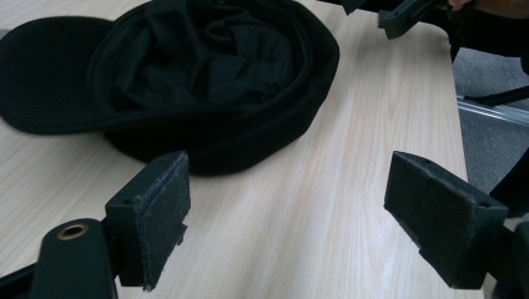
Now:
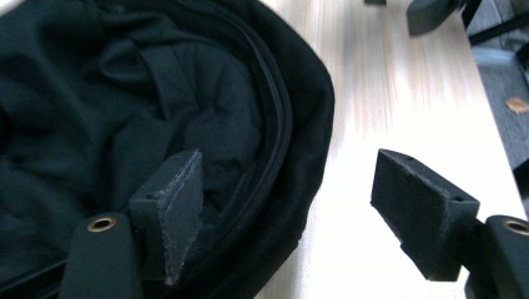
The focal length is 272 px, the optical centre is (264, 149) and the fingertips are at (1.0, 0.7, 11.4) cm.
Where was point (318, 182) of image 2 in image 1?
[323, 97]
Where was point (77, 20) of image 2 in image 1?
[201, 3]
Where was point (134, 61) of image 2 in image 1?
[224, 31]
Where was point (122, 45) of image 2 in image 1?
[219, 23]
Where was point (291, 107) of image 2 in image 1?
[313, 59]
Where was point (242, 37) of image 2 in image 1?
[290, 24]
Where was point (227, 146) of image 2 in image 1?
[272, 76]
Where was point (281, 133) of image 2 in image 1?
[304, 69]
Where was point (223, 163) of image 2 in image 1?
[268, 84]
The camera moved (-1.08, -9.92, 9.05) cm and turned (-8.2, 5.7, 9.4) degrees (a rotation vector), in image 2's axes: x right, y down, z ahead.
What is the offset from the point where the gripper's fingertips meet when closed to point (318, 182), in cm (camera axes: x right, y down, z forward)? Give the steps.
In image 1: (323, 97)
Lens distortion: small
With the camera's turn undone = (323, 97) rotated by (8.2, -5.7, -9.4) degrees = (284, 49)
Shift in y = 49 - 182 = -133 px
Pixels from centre = 49 - 149 = -100 px
Depth = (focal length · move down - pixels from centre · move ahead) / shift = (272 · (-9.92) - (-100) · 9.05) / (-133) = (-2698.24 - (-905)) / (-133) = -1793.24 / (-133) = 13.5 cm
Right of the camera = (x - centre x) · depth / focal length = (318 - 264) · 13.5 / 272 = 2.7 cm
Down from the camera = (y - centre y) · depth / focal length = (182 - 149) · 13.5 / 272 = 1.6 cm
From the fingertips = (right, down, depth) - fingertips = (2.7, 1.6, 13.5) - (1.0, 0.7, 11.4) = (1.7, 0.9, 2.1) cm
Is that point where the fingertips would close? no
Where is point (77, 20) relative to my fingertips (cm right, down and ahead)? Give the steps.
In image 1: (201, 3)
Lens distortion: small
With the camera's turn undone = (201, 3) rotated by (8.2, -5.7, -9.4) degrees = (135, -41)
Shift in y = -41 - 20 = -61 px
Pixels from centre = -41 - 149 = -190 px
Depth = (focal length · move down - pixels from centre · move ahead) / shift = (272 · (-9.92) - (-190) · 9.05) / (-61) = (-2698.24 - (-1719.5)) / (-61) = -978.74 / (-61) = 16.0 cm
Right of the camera ≈ -11.1 cm
Down from the camera ≈ -7.8 cm
From the fingertips = (right, down, depth) - fingertips = (-11.1, -7.8, 16.0) - (1.0, 0.7, 11.4) = (-12.1, -8.5, 4.6) cm
Is that point where the fingertips would close? no
